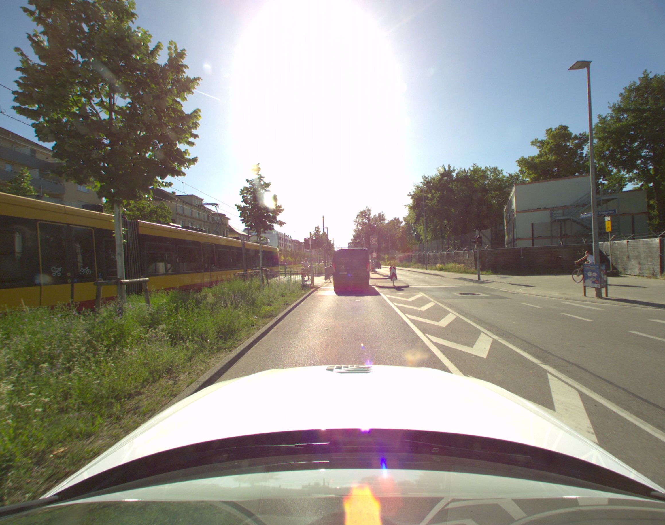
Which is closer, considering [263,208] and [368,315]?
[368,315]

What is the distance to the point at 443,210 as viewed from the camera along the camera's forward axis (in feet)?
134

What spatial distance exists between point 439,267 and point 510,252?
8696 millimetres

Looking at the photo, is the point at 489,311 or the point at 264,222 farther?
the point at 264,222

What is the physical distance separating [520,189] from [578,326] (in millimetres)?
27171

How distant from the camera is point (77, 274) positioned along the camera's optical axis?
8082 millimetres

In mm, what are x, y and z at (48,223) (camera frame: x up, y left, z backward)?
(981, 7186, -7444)

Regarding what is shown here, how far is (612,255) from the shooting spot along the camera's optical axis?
17795 millimetres

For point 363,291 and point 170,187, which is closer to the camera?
point 170,187

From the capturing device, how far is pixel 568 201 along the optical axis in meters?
25.8

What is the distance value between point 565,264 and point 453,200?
21956 mm

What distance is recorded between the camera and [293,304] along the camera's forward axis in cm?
924

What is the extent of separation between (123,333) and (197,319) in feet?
4.08

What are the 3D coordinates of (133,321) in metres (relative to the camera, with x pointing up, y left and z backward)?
(-1.01, 3.46, -5.05)

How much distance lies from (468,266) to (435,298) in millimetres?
18129

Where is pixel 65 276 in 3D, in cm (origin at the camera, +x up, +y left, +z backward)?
(-36, 714, -787)

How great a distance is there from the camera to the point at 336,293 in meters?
13.0

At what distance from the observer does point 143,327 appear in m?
4.54

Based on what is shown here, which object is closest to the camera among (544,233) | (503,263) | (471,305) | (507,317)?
(507,317)

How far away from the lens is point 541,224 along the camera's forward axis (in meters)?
26.9

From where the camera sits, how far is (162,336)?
4712mm

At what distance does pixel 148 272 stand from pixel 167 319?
265 inches

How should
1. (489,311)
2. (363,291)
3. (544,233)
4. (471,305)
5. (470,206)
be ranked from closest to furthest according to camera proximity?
(489,311) → (471,305) → (363,291) → (544,233) → (470,206)
